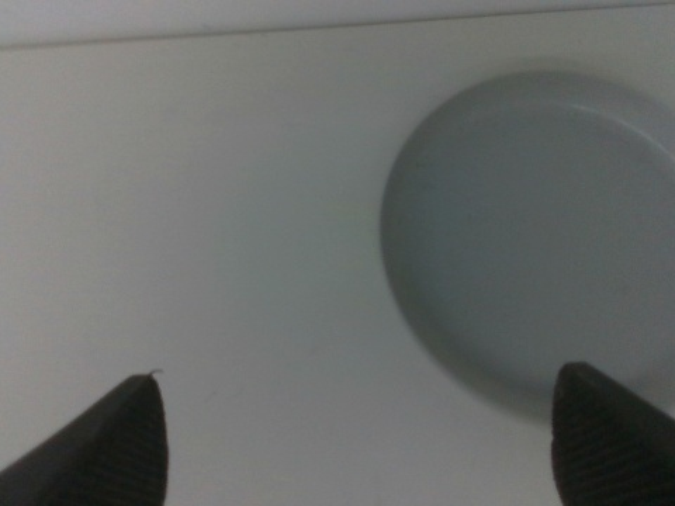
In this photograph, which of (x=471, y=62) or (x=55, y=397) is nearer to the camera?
(x=55, y=397)

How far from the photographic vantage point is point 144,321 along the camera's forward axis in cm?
32.7

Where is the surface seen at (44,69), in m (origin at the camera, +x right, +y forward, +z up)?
(-0.173, 0.380, 0.109)

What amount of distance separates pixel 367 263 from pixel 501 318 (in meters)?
0.074

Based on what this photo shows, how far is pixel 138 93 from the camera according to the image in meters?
0.374

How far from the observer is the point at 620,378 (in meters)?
0.314

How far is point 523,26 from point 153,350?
11.30 inches

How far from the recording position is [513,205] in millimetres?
346

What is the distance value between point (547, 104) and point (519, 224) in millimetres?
76

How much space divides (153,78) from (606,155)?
264 mm

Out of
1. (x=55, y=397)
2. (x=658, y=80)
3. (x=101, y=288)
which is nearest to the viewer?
(x=55, y=397)

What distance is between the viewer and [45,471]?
3.25 inches

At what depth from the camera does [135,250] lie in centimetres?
34.1

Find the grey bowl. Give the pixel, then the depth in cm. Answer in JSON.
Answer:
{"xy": [563, 239], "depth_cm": 34.0}

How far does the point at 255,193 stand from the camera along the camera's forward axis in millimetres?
352

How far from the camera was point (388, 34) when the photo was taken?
0.388 m

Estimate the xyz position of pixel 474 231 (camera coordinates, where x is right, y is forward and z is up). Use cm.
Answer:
(7.4, 34.2, 1.2)

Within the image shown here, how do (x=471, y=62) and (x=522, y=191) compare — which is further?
(x=471, y=62)
